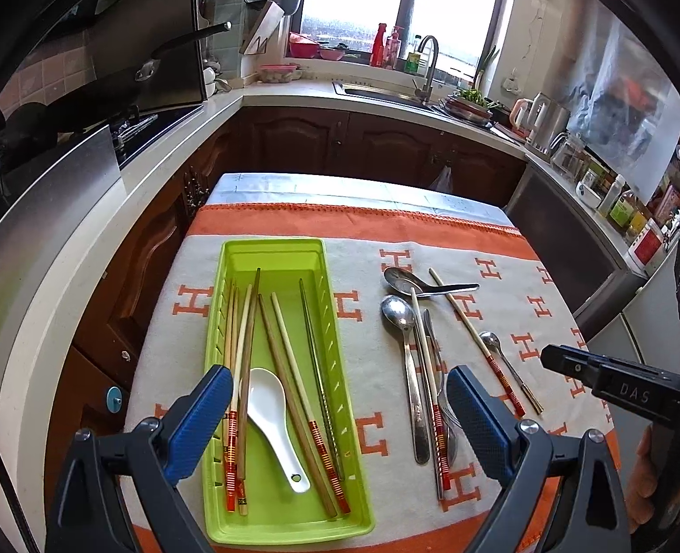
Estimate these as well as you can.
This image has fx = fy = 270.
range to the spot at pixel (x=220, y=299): 10.1 inches
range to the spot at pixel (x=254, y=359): 9.8 inches
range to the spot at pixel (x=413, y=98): 42.6 inches
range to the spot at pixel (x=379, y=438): 8.5 inches
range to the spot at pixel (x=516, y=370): 11.2 inches
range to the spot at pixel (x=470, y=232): 18.8 inches
